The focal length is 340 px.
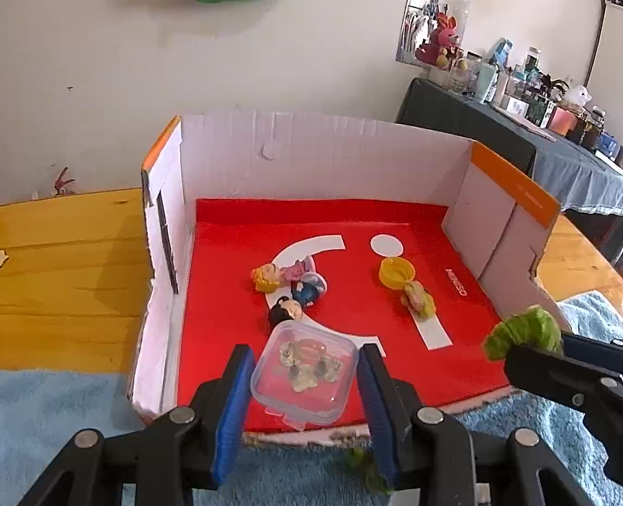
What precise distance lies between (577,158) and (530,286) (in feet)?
3.059

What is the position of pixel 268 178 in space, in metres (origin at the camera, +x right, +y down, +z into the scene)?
(-0.038, -0.066, 0.288)

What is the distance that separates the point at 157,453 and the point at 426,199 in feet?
1.064

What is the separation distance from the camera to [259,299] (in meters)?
0.241

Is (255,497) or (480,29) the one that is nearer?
(255,497)

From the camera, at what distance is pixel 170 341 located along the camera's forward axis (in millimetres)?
200

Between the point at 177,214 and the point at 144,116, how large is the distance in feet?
3.399

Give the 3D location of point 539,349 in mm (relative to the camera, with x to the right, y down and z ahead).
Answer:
(92, 38, 108)

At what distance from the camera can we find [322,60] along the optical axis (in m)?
1.066

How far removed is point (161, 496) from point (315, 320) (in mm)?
188

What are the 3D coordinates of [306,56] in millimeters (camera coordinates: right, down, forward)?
(-15, -703, 1044)

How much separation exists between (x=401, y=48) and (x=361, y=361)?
4.360 feet

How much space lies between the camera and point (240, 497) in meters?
0.134

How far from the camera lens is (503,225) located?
10.16 inches

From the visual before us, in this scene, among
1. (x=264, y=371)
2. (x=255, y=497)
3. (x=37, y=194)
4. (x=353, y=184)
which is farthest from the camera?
(x=37, y=194)

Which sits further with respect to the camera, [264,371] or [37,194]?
[37,194]

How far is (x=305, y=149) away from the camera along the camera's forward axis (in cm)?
28.0

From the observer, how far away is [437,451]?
0.202 feet

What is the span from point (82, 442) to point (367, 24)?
4.330ft

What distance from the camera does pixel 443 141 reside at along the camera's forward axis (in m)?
0.288

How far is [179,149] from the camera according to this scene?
0.800 feet

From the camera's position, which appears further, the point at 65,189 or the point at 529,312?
the point at 65,189

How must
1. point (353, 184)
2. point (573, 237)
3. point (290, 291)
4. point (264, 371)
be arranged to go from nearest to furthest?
1. point (264, 371)
2. point (290, 291)
3. point (353, 184)
4. point (573, 237)
